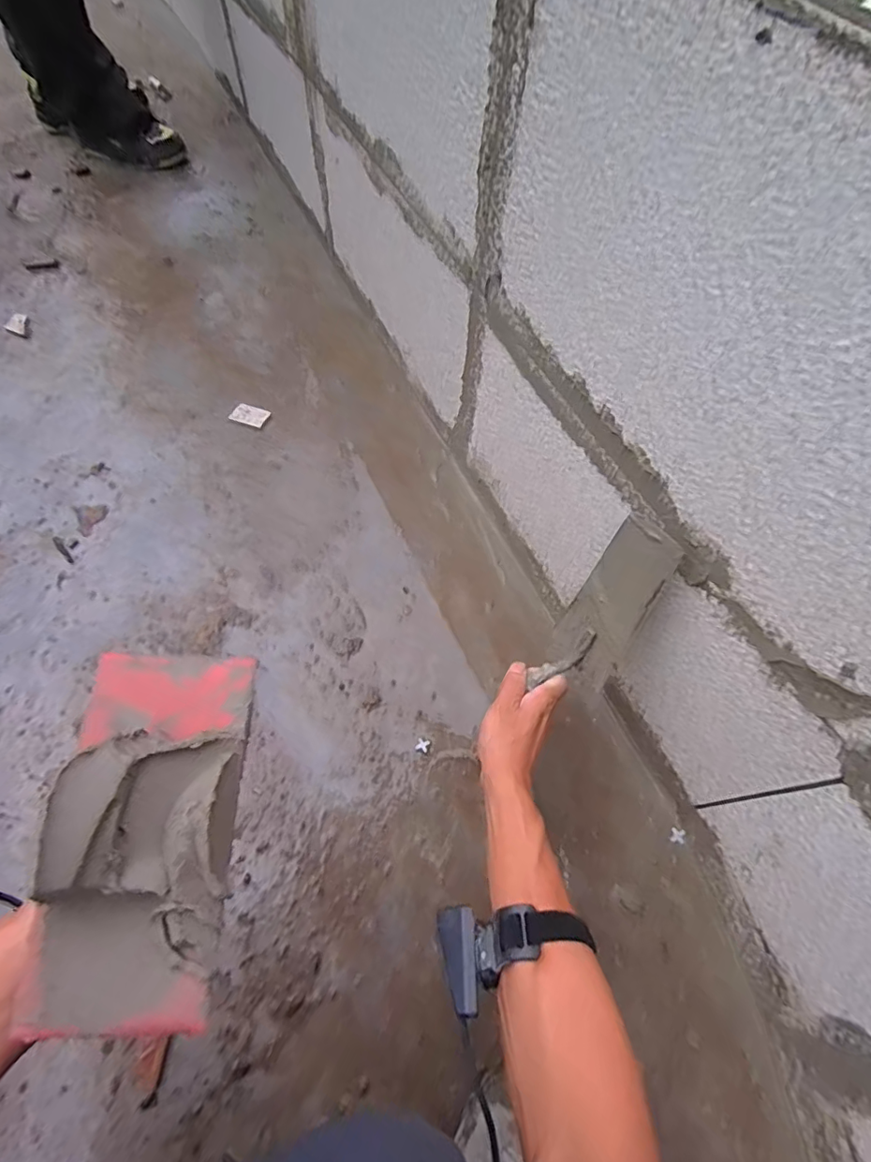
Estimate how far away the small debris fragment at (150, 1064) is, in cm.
51.2
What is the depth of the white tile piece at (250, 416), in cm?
92.6
